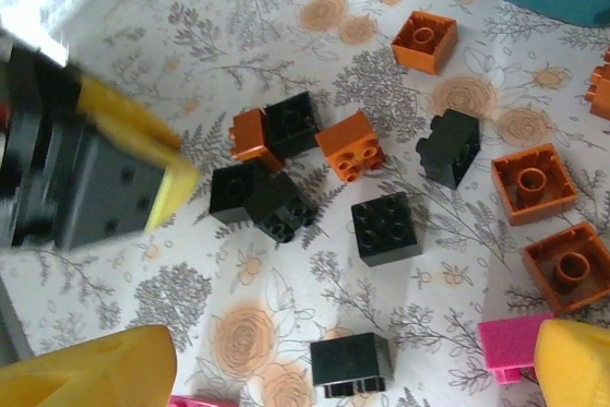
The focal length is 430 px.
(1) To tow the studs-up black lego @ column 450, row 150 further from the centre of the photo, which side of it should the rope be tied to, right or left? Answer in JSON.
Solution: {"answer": "right"}
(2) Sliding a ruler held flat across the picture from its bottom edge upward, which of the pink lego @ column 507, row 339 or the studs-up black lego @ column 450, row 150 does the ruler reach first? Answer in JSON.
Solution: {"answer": "the pink lego"}
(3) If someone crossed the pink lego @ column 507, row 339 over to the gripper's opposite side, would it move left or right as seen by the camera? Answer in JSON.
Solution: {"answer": "left"}
